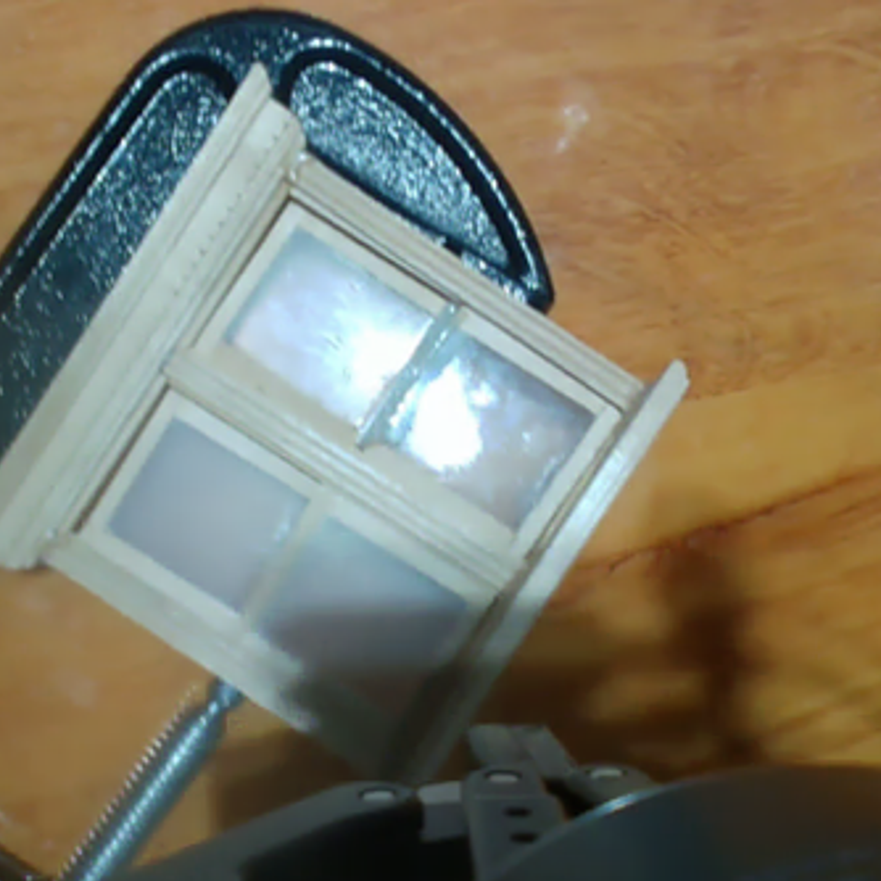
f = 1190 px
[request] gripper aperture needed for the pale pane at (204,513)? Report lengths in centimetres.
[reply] 4.5
